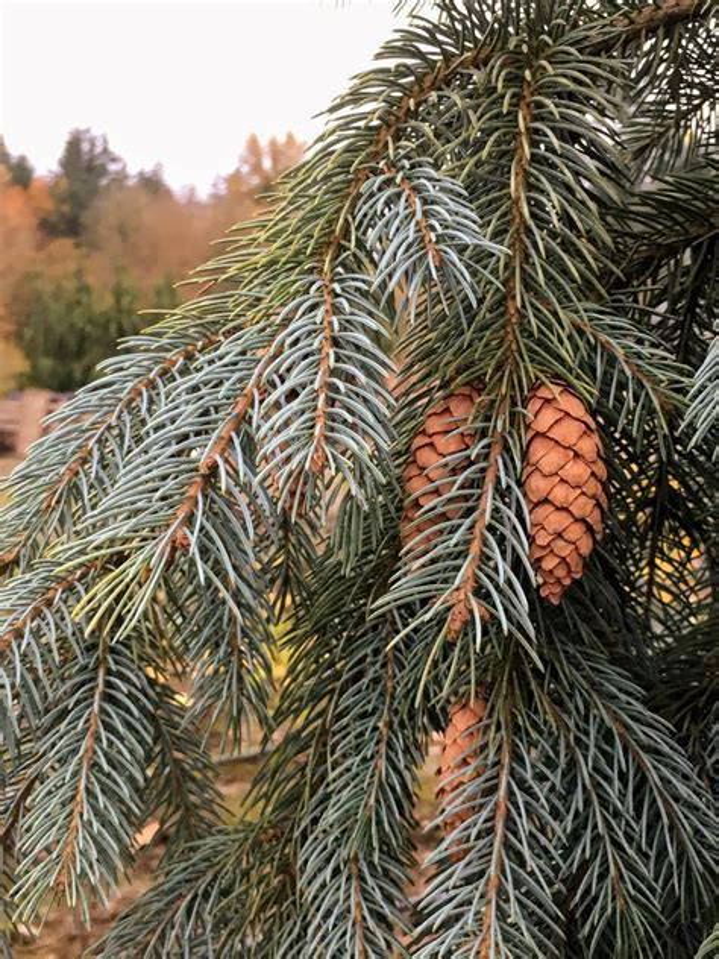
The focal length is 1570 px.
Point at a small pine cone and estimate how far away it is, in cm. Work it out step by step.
Position in the image: (562, 486)
Endpoints: (558, 601), (560, 383)
Size in the image = sqrt((560 - 558)^2 + (601 - 383)^2) = 218 px
Physical size: about 7.3 cm
Depth = focal length * physical size / size in the image = 1570 * 7.3 / 218 = 52.6 cm
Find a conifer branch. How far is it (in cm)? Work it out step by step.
Position in the image: (82, 770)
Endpoints: (61, 894), (106, 642)
Size in the image = sqrt((106 - 61)^2 + (894 - 642)^2) = 256 px
Physical size: about 8.8 cm
Depth = focal length * physical size / size in the image = 1570 * 8.8 / 256 = 54.0 cm
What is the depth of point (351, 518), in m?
0.553
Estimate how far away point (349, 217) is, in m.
0.550
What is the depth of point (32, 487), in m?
0.622
